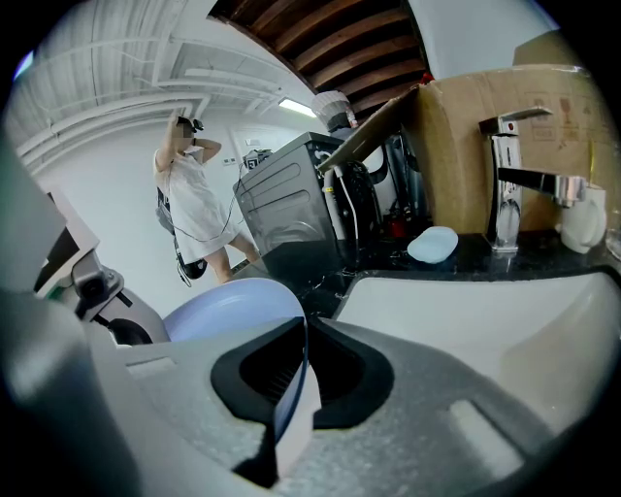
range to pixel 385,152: 104.4 cm
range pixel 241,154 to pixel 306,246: 230.8 cm
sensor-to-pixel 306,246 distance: 36.9 cm
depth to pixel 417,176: 84.8 cm
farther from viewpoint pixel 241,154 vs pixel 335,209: pixel 241,154
